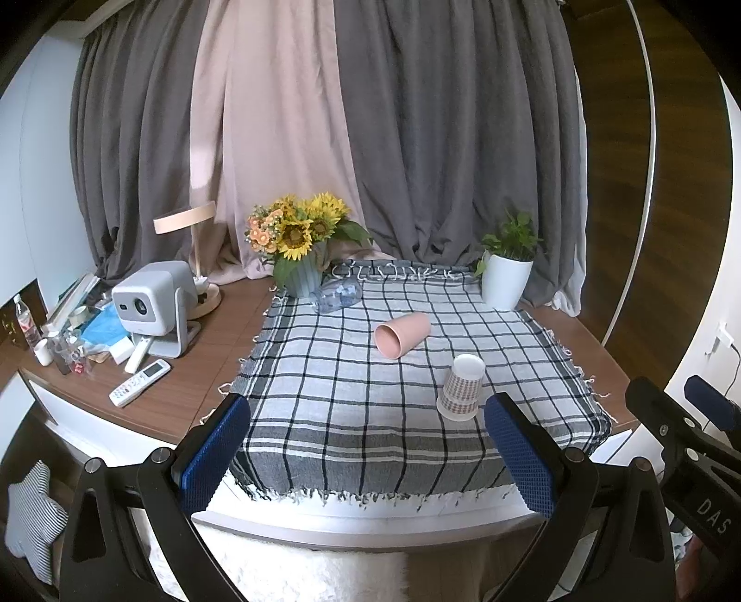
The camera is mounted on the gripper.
How long is the pink cup in actual size in inches? Roughly is fine.
Answer:
5 inches, roughly.
What's the grasp width for the pink cup in inches? Roughly is fine.
Answer:
It's about 3 inches across.
Which one's further back, the white plant pot or the pink cup?
Answer:
Probably the white plant pot.
Find the depth of the checked cloth. In inches, please. Roughly is fine.
Answer:
It's roughly 19 inches from the lens.
How far is the white plant pot near (506,280) from the pink cup near (402,334) in inches? Roughly is fine.
Answer:
Somewhere around 14 inches.
I want to know how far the projector is from the camera. In inches, please. Roughly is fine.
Answer:
I'd estimate 17 inches.
